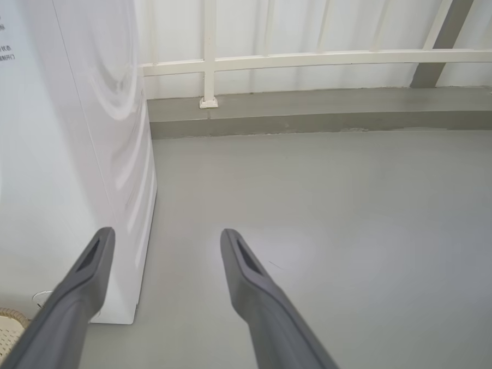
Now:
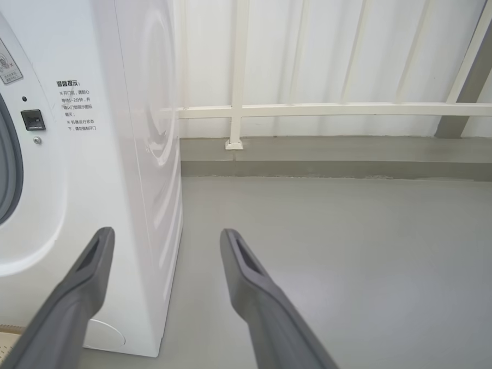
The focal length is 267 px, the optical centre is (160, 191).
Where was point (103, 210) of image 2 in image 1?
[44, 165]
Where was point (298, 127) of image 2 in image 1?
[274, 81]
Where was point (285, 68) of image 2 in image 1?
[259, 15]
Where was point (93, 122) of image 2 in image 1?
[9, 49]
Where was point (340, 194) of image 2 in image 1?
[316, 148]
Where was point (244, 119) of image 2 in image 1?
[218, 74]
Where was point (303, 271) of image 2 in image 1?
[280, 226]
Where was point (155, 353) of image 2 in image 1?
[129, 320]
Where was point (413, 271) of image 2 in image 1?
[388, 219]
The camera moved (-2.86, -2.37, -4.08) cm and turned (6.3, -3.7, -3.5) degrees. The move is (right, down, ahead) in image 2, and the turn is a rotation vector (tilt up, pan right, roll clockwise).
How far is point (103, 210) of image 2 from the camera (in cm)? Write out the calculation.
In image 1: (44, 165)
Lens distortion: small
Without the rotation = (44, 165) rotated by (-6.3, 3.7, 3.5) degrees = (65, 188)
Parallax in x = 65 − 103 = -38 px
Pixels from centre = 65 − 160 = -95 px
Depth = (focal length × move right − pixels from centre × move ahead) ÷ parallax = (267 × (-2.86) − (-95) × (-4.08)) ÷ (-38) = (-763.62 − 387.6) ÷ (-38) = -1151.22 ÷ (-38) = 30.3 cm
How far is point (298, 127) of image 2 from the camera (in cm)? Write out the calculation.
In image 1: (274, 81)
Lens distortion: small
Without the rotation = (274, 81) rotated by (-6.3, 3.7, 3.5) degrees = (296, 119)
Parallax in y = 119 − 127 = -8 px, too small to triangulate
Depth ≈ 108.0 cm
